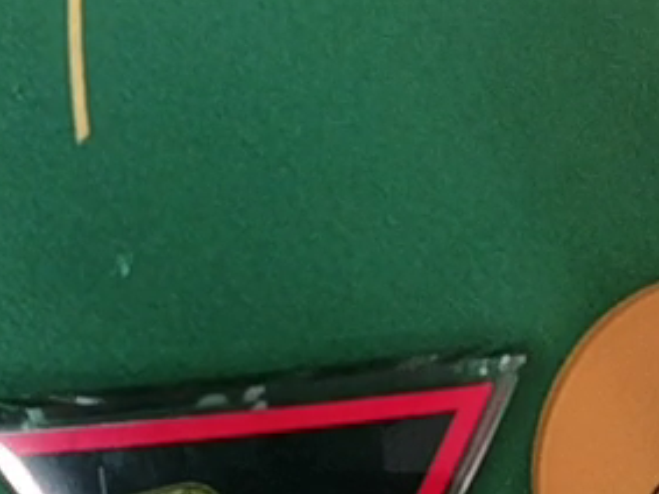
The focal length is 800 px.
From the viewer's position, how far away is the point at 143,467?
3.52 inches

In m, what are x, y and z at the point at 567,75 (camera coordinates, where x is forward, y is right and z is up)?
(0.102, 0.032, 0.023)

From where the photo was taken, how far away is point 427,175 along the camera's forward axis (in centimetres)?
10.1

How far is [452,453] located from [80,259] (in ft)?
0.171

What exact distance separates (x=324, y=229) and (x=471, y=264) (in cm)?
1.9

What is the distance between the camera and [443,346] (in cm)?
10.1

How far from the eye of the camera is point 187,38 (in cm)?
9.9

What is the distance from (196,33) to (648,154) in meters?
0.061

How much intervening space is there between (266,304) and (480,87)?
0.128 feet

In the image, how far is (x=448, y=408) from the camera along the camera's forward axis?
92 millimetres

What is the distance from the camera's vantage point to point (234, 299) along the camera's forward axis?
10.0cm

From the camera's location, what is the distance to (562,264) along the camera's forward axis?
102 millimetres

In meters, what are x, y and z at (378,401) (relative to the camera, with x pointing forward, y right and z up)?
(0.091, 0.006, -0.018)

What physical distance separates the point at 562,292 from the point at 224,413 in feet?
0.151

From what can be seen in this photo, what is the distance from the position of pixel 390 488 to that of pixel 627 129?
5.6 cm

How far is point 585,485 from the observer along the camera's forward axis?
0.099 m

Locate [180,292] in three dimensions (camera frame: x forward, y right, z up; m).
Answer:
(0.099, -0.019, -0.006)

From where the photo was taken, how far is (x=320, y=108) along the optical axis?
100mm
